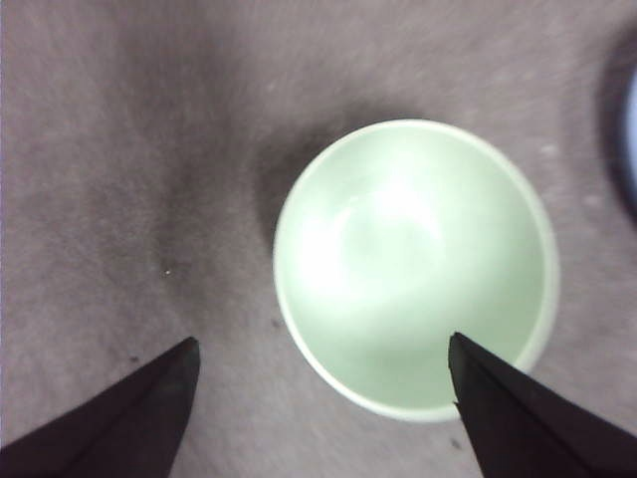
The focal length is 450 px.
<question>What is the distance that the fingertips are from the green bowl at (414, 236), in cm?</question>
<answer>About 15.1 cm.</answer>
